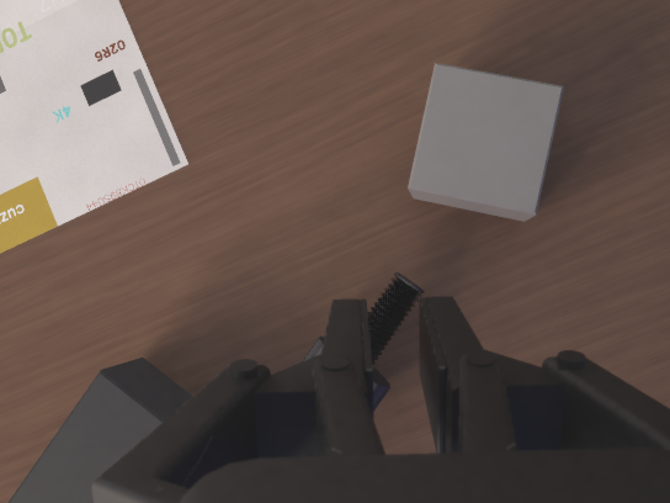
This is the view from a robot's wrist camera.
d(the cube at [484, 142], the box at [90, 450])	0.15 m
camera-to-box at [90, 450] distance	0.25 m
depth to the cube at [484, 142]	0.23 m
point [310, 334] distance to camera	0.28 m
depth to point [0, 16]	0.29 m
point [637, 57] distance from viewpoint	0.26 m
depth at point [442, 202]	0.26 m
